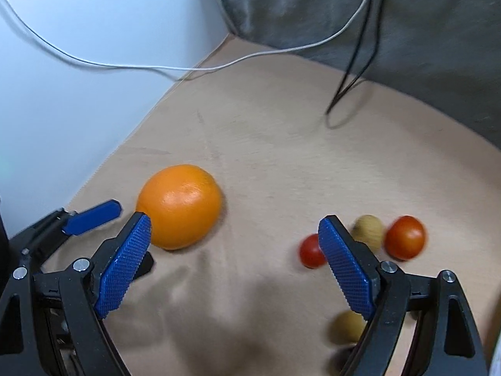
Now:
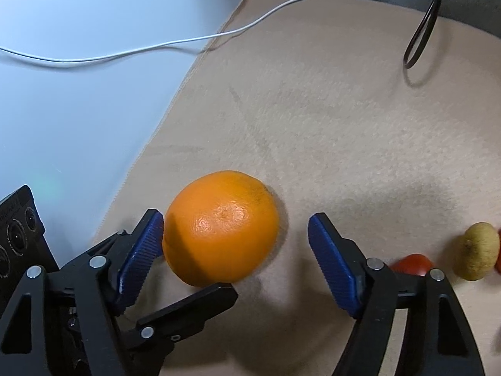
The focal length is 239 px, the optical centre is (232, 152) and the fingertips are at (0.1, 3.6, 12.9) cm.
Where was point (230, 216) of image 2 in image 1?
[191, 193]
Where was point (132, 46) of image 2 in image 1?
[129, 61]
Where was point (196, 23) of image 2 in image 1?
[180, 55]
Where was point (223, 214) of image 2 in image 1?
[186, 190]
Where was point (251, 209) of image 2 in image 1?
[206, 192]
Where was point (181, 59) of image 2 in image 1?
[162, 82]
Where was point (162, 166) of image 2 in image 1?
[133, 163]
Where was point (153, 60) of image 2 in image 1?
[141, 77]
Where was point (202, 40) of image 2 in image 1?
[182, 71]
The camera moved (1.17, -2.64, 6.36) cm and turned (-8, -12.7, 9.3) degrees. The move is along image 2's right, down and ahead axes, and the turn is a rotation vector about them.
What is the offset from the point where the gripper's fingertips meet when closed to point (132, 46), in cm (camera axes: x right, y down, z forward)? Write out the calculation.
Same point in image 1: (129, 61)
Lens distortion: too large to triangulate
Depth ≈ 21.2 cm
Right of the camera ≈ -10.3 cm
Down from the camera ≈ -10.8 cm
From the fingertips = (right, down, depth) − fingertips = (-10.3, -10.8, 21.2) − (0.1, 3.6, 12.9) = (-10.4, -14.4, 8.3) cm
Would closing now pinch that exact spot? no
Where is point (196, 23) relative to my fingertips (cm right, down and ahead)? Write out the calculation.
Same point in image 1: (180, 55)
Lens distortion: too large to triangulate
Depth ≈ 24.2 cm
Right of the camera ≈ -4.2 cm
Down from the camera ≈ -14.7 cm
From the fingertips = (right, down, depth) − fingertips = (-4.2, -14.7, 24.2) − (0.1, 3.6, 12.9) = (-4.3, -18.3, 11.3) cm
Would closing now pinch that exact spot? no
